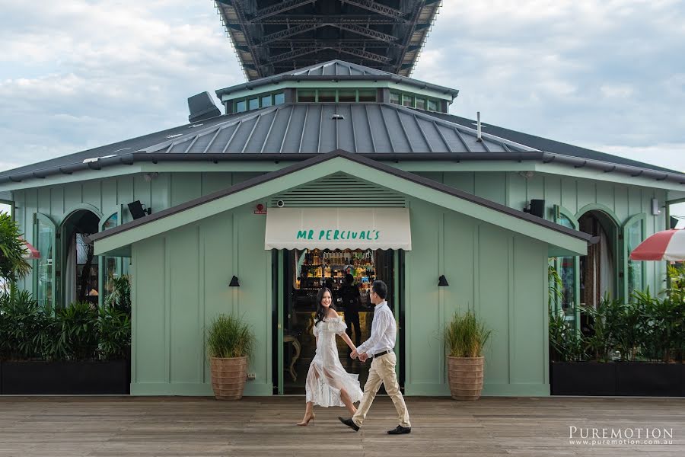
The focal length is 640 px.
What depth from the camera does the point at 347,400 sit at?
330 inches

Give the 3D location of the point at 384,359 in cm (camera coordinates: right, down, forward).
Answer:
(52, 161, 779)

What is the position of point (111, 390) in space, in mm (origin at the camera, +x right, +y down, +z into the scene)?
(-3756, 2630, 10344)

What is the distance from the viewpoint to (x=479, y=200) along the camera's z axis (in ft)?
32.4

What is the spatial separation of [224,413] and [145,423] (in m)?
1.08

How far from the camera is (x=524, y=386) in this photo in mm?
10203

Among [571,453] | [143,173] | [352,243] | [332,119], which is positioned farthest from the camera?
[332,119]

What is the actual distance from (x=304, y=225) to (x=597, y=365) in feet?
17.1

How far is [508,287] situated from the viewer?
1034 centimetres

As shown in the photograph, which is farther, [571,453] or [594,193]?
[594,193]

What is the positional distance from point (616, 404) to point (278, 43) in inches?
1435

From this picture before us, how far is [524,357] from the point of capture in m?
10.3

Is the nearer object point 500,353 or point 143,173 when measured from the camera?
point 500,353

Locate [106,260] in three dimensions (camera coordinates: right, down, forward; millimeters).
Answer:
(-5364, 719, 14484)

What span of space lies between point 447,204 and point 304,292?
1006 centimetres

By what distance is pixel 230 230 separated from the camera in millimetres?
10422

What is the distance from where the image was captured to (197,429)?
834 cm

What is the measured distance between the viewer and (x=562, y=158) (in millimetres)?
12562

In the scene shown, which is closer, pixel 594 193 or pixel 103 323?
pixel 103 323

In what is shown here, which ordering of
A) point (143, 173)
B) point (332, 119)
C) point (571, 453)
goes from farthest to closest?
point (332, 119) → point (143, 173) → point (571, 453)

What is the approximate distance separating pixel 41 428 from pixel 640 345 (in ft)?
30.5

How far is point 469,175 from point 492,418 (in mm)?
5374

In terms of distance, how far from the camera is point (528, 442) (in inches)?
305
